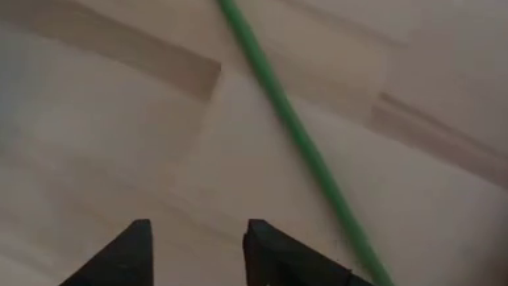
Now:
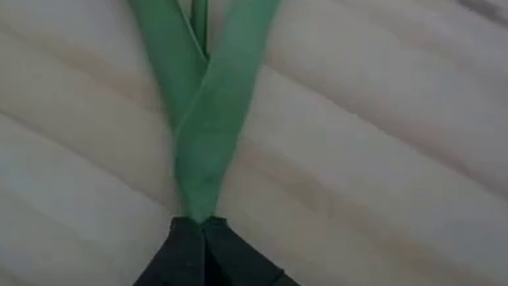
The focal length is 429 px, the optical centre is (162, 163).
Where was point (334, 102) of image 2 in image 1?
out of view
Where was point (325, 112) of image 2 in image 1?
out of view
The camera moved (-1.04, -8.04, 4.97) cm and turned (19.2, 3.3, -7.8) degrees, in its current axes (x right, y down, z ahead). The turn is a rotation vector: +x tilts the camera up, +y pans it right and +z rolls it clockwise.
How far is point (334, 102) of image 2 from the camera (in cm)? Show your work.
In image 1: out of view, so can't triangulate
Depth by eye ≈ 11.8 cm
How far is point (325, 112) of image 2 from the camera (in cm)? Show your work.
In image 1: out of view, so can't triangulate
Depth by eye ≈ 11.7 cm
